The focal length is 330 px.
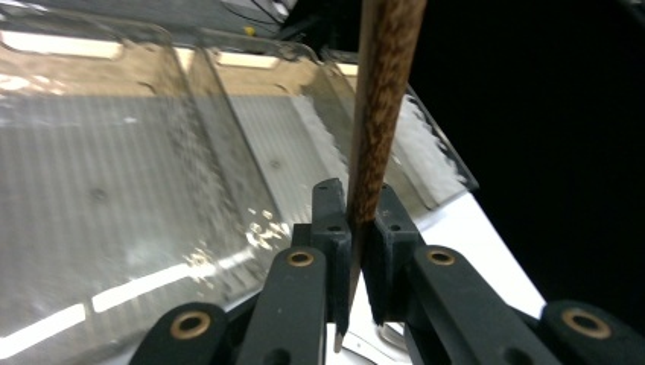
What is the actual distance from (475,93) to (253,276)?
3.594 ft

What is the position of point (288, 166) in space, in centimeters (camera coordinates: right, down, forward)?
(-4.2, -2.0, 41.1)

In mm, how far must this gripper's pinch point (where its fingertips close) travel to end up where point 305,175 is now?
308

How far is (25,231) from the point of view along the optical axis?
238 mm

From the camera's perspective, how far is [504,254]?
0.587 m

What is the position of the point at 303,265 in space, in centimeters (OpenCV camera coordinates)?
(-0.4, 1.7, 6.8)

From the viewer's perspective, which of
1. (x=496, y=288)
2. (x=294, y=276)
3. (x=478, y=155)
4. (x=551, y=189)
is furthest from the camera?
(x=478, y=155)

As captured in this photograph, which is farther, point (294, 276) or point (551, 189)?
point (551, 189)

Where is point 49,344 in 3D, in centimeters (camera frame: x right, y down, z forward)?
(-17.9, 10.6, 21.5)

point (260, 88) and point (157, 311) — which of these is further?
point (260, 88)

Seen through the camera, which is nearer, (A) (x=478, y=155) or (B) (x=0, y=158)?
(B) (x=0, y=158)

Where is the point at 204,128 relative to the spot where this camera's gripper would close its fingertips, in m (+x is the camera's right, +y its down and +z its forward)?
(-0.110, -0.054, 0.169)

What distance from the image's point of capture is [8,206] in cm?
24.0

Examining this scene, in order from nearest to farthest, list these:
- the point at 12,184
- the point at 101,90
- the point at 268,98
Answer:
the point at 12,184, the point at 101,90, the point at 268,98

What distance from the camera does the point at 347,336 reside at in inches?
13.09

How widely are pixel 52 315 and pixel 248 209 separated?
0.159 m

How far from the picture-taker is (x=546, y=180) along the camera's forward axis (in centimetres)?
102.6

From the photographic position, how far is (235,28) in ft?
5.253

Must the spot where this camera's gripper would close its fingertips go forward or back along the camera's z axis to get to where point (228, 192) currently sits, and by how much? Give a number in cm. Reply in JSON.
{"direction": "forward", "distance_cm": 15.2}

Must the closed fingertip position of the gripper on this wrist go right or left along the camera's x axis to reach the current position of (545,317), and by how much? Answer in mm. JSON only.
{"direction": "right", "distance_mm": 28}

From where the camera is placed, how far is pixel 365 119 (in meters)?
0.064

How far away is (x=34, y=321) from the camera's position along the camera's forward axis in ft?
0.712

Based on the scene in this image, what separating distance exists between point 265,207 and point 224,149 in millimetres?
82

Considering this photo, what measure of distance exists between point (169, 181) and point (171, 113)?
0.239ft

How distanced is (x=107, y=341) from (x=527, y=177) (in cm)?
116.6

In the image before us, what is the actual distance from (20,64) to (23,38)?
0.085 ft

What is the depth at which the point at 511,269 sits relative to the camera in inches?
22.68
